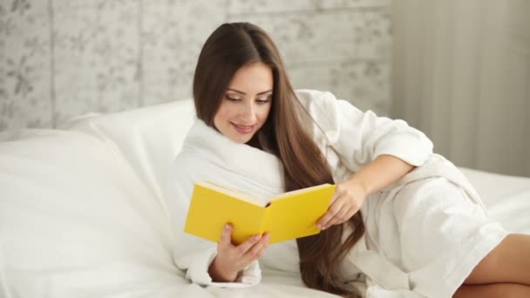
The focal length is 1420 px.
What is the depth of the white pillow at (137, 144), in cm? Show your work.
Edge pixels: (68, 124), (192, 124)
Physical size ≈ 28.3 cm
Size in pixels = 192 − 68 = 124 px
Distance from the camera = focal length × physical size / size in pixels = 1420 × 28.3 / 124 = 324.1 cm
